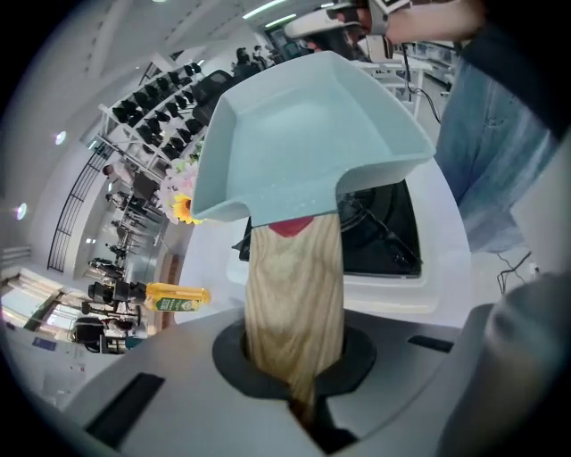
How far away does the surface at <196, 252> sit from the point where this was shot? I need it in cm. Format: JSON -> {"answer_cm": 36.6}
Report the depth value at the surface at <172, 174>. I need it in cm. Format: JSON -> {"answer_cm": 26.0}
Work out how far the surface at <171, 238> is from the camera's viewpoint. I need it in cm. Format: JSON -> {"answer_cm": 189.4}
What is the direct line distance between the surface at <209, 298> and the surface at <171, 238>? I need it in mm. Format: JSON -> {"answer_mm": 2428}
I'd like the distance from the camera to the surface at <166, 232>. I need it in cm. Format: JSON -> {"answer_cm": 202.8}
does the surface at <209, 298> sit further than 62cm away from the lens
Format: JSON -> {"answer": false}
